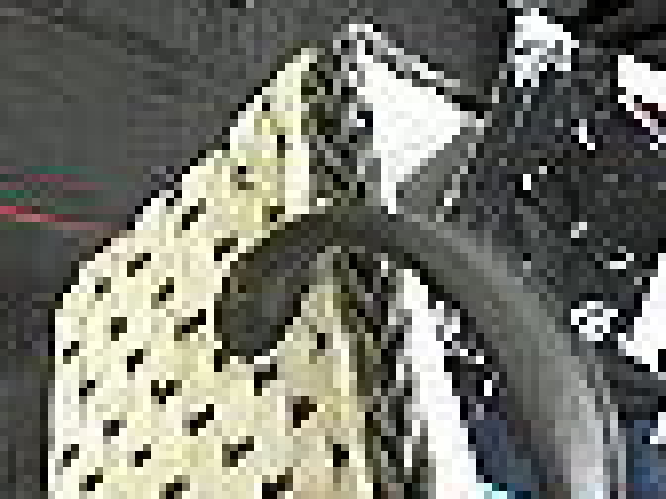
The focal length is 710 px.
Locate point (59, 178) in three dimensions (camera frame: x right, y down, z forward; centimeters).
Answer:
(-41.1, -10.9, 112.1)

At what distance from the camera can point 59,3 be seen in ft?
3.94

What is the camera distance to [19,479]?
0.97 meters

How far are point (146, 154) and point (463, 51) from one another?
1.19 m

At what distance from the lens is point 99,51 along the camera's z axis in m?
1.23

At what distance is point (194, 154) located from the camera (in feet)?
4.27

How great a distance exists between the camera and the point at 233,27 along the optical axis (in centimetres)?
146.1

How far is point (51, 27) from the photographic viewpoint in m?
1.18

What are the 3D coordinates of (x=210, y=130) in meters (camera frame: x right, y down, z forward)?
(-0.224, -0.221, 1.344)

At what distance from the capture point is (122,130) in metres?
1.22

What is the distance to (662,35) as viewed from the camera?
5.551 ft

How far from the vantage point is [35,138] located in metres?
1.11

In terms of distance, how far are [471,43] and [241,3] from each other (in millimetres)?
937

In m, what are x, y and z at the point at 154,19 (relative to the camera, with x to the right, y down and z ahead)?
(-0.323, -0.421, 1.332)

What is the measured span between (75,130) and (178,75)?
9.73 inches
